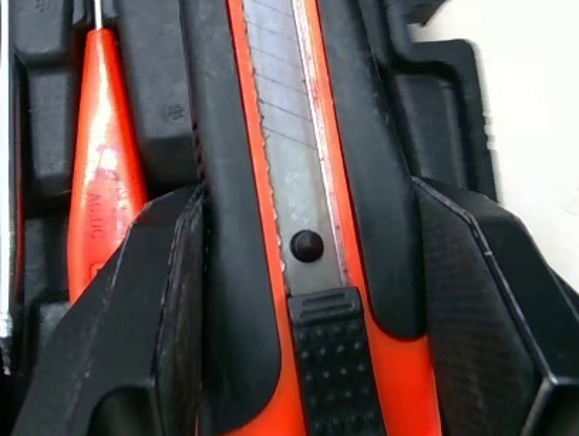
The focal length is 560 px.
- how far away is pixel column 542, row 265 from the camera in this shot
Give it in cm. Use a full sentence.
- Measured from the camera, pixel column 542, row 265 is 6.6 cm away.
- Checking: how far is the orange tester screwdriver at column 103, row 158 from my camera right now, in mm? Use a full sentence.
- The camera is separated from the orange tester screwdriver at column 103, row 158 by 107 mm.
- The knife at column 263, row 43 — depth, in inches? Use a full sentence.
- The camera is separated from the knife at column 263, row 43 by 3.7 in.
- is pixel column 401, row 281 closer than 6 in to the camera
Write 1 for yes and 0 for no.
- 1
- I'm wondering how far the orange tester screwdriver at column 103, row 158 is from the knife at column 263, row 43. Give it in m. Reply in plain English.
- Straight-line distance, the knife at column 263, row 43 to the orange tester screwdriver at column 103, row 158: 0.039 m.
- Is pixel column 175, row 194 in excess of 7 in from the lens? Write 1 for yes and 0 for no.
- 0
